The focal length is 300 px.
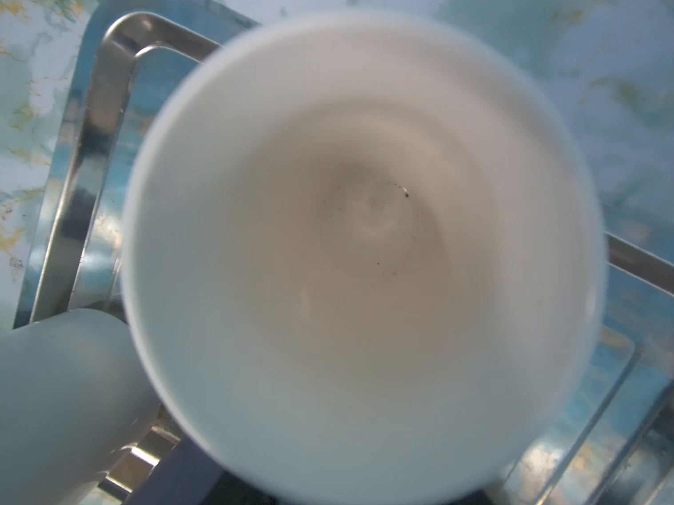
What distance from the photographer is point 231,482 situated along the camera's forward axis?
6.4 cm

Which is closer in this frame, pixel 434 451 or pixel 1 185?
pixel 434 451

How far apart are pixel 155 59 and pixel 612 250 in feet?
0.80

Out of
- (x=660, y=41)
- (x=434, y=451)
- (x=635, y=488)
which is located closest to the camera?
(x=434, y=451)

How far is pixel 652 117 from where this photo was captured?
0.13m

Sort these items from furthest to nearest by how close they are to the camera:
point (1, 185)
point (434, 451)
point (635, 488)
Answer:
point (1, 185) → point (635, 488) → point (434, 451)

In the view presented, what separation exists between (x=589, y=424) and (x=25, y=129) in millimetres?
346

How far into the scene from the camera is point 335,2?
0.14m

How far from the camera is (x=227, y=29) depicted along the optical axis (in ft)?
0.47

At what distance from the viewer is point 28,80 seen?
0.552 feet

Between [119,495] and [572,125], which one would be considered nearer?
[572,125]

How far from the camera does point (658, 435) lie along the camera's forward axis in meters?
0.15

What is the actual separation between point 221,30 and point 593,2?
0.563 feet

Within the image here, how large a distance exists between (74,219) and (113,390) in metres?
0.09

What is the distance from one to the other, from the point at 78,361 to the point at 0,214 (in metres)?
0.12

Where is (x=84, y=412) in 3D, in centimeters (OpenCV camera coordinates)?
(-11.0, 6.4, 13.1)

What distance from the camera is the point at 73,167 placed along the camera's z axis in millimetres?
162

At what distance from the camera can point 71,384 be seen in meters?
0.13

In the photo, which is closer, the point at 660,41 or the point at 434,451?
the point at 434,451

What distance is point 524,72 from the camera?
0.14 metres

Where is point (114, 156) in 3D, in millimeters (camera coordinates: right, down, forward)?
(-123, -50, 163)

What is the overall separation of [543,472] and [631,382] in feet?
0.20

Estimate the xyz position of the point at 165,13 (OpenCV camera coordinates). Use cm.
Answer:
(-8.6, -11.1, 14.5)
